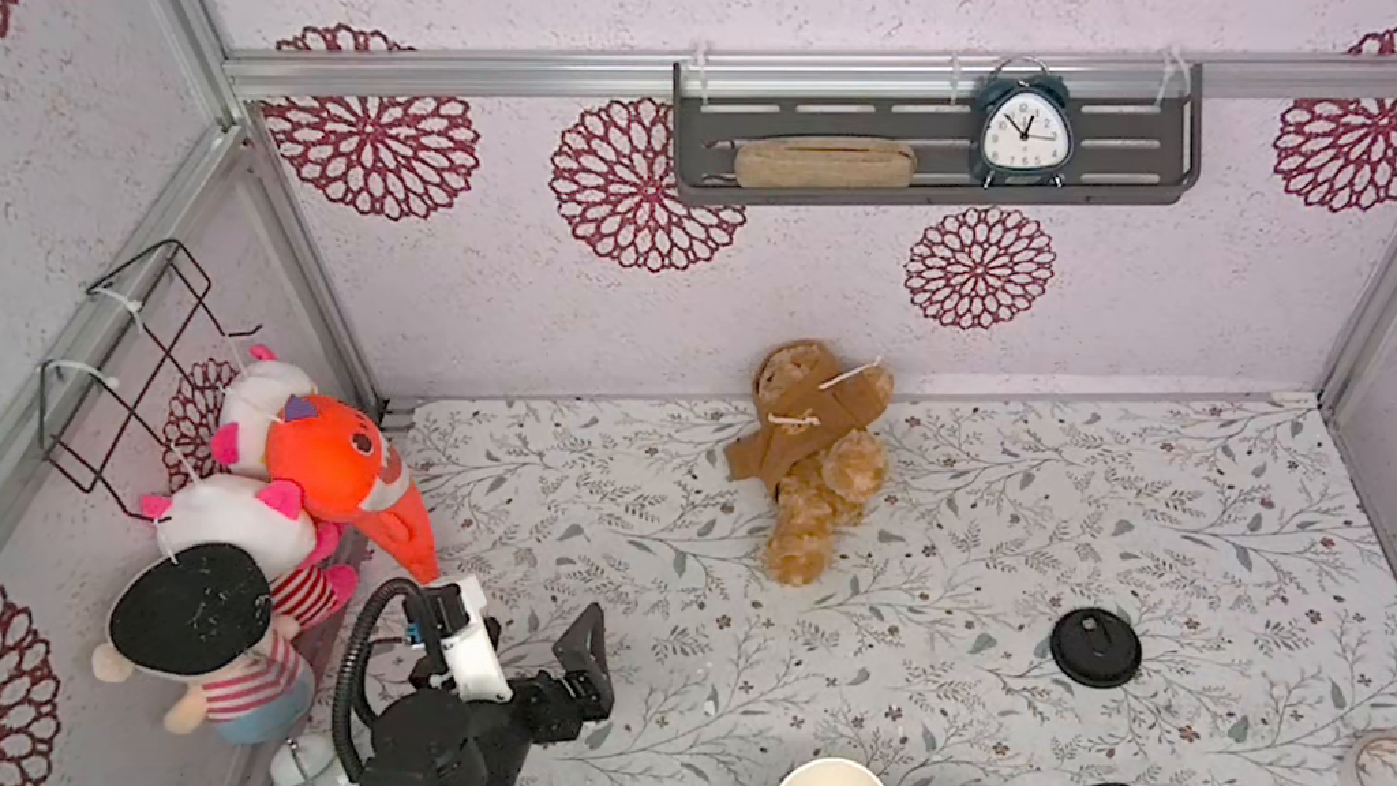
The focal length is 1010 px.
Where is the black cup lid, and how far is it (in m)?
(1094, 647), 1.007 m
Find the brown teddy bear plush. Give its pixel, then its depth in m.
(813, 435), 1.091 m
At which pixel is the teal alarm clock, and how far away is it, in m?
(1025, 133), 0.916 m
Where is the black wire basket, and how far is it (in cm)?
(107, 411), 76.8 cm
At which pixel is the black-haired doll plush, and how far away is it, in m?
(210, 617), 0.784 m
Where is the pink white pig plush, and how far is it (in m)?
(236, 504), 0.858 m
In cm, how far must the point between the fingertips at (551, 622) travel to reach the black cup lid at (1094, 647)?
53.0
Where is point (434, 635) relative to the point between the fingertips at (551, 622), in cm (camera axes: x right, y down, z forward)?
-3.9, -1.0, -14.8
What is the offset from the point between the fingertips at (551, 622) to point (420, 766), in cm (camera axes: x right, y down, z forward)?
-2.0, 5.6, -22.0
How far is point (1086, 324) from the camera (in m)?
1.208
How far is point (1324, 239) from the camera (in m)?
1.121
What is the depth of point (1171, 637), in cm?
103.2
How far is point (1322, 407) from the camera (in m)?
1.266
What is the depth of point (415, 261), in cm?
111.7
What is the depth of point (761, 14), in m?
0.924
